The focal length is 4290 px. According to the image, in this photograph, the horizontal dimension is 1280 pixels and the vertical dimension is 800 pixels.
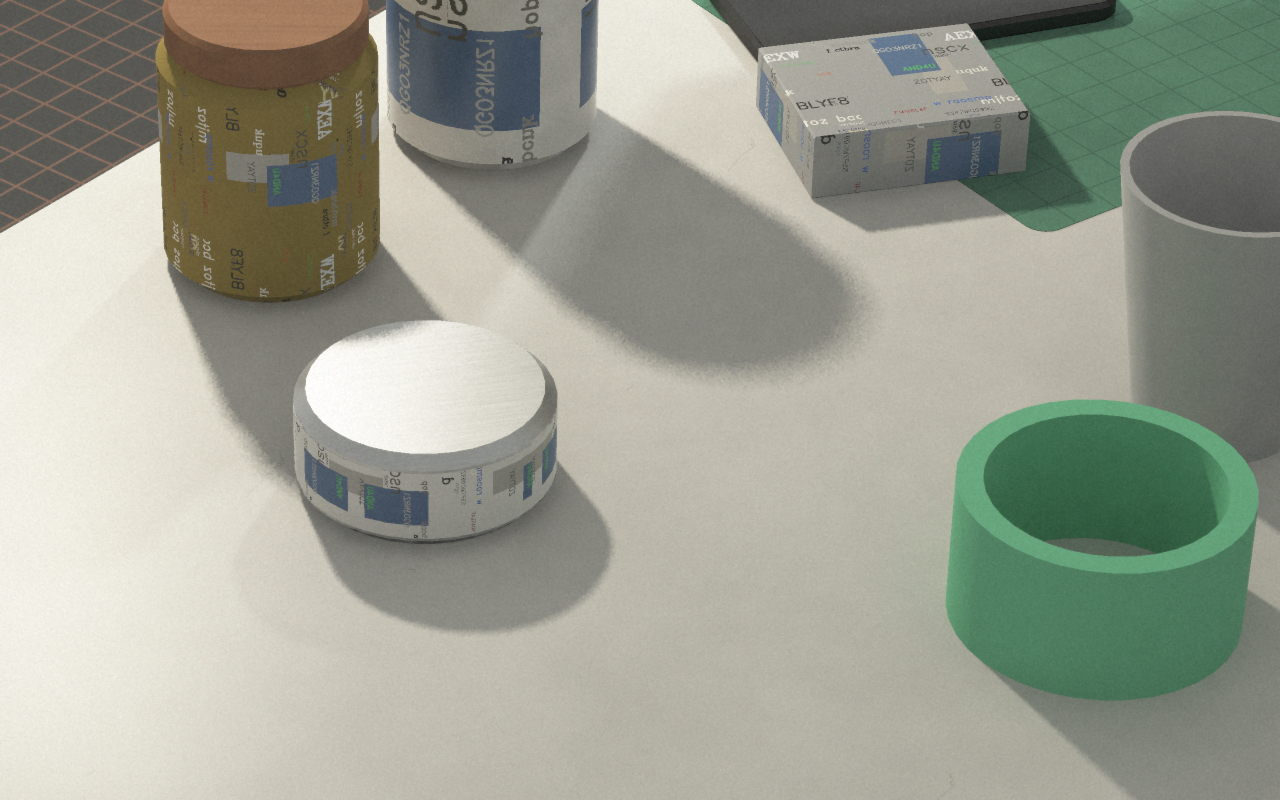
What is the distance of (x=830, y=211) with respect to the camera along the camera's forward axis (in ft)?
5.049

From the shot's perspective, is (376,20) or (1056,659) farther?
(376,20)

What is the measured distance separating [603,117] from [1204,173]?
0.264 meters

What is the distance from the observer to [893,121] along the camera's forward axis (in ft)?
5.057

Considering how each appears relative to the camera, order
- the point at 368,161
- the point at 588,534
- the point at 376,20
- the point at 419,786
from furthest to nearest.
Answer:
the point at 376,20
the point at 368,161
the point at 588,534
the point at 419,786

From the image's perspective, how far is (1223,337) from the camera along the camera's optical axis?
1378 mm

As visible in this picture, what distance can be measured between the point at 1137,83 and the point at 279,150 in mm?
360

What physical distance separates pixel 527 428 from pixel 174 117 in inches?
7.20

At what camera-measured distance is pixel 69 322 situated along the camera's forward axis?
146.6 centimetres

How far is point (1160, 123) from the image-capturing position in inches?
55.41

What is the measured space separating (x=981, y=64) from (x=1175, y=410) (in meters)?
0.220

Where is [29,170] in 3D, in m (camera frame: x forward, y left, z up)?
(3.134, 0.446, 0.168)

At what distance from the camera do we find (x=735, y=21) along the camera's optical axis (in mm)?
1639

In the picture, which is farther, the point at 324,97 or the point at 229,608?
the point at 324,97

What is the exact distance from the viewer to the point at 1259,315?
4.499 feet

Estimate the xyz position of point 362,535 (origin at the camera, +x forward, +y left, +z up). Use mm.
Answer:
(1368, 89, -43)

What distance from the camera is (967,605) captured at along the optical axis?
4.329 feet
